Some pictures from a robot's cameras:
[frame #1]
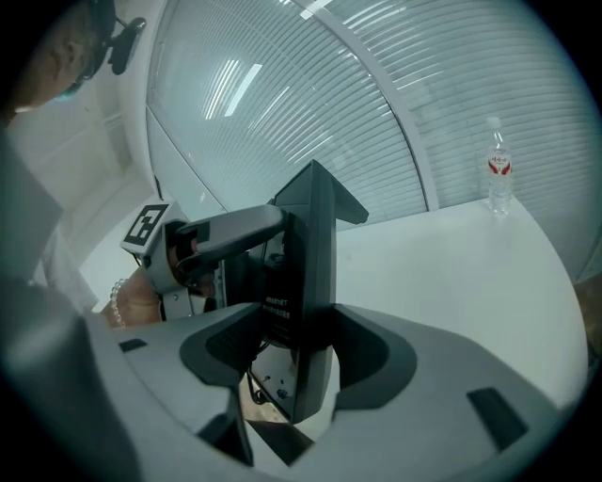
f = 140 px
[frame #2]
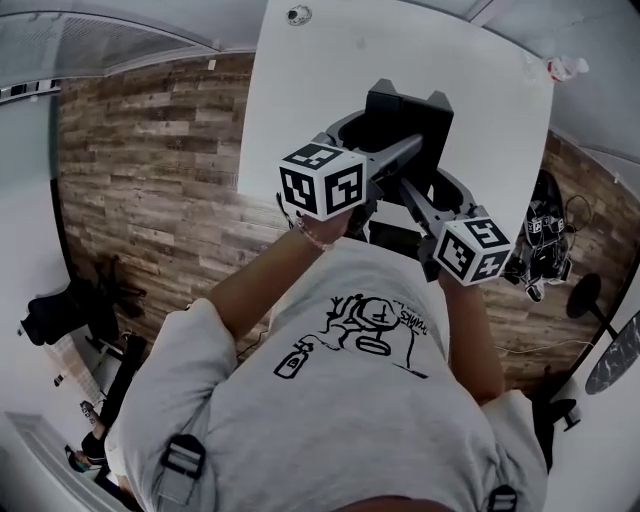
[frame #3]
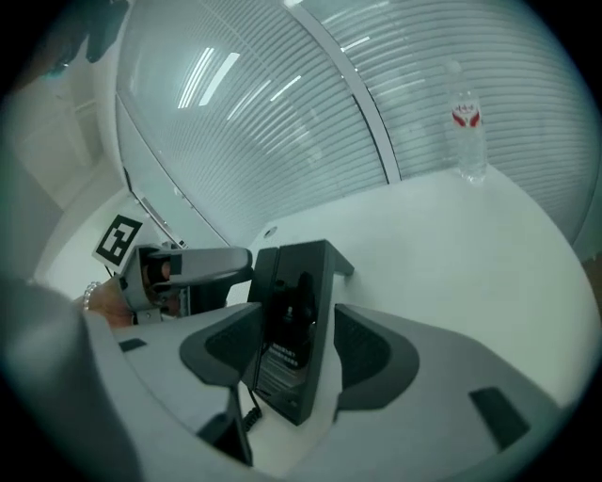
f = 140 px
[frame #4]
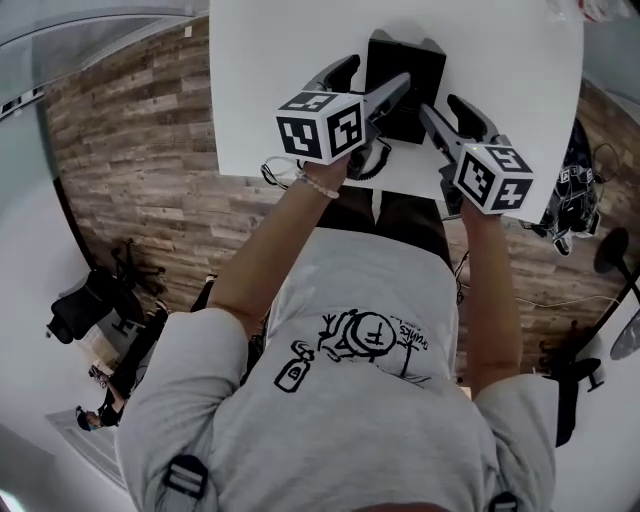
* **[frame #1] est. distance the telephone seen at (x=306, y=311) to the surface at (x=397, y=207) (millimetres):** 515
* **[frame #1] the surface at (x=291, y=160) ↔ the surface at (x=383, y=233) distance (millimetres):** 437
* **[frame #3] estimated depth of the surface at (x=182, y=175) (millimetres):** 691
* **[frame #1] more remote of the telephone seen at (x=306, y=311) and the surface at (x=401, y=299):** surface at (x=401, y=299)
